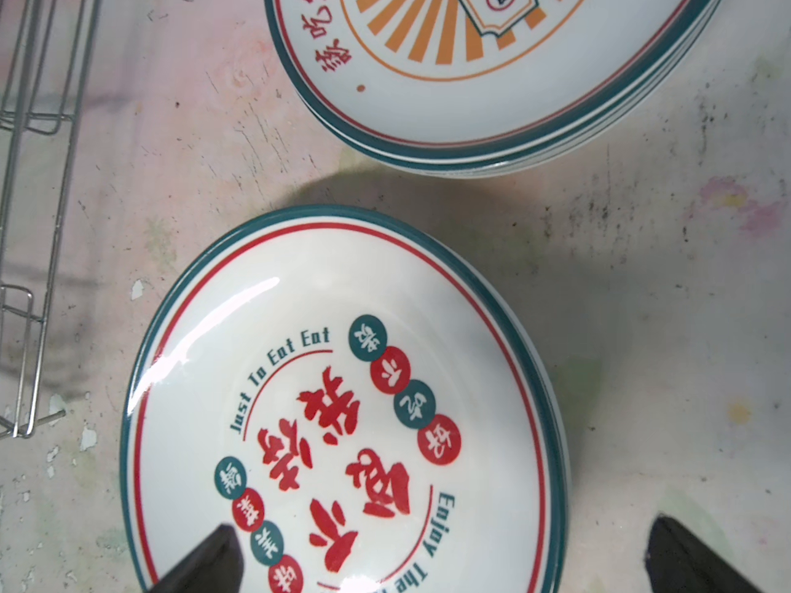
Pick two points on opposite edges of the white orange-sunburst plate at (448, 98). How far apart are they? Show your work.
True size ≈ 14.6 cm
Edges: (276, 46), (675, 46)
Size in the image = 675 - 276 = 399 px
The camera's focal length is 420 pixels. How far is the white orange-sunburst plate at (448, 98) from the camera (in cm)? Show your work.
Depth = focal length * true size / size in the image = 420 * 14.6 / 399 = 15.4 cm
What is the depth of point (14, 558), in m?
0.279
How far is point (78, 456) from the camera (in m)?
0.262
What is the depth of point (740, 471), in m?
0.147
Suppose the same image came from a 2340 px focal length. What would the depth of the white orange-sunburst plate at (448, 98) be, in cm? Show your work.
Depth = focal length * true size / size in the image = 2340 * 14.6 / 399 = 85.6 cm
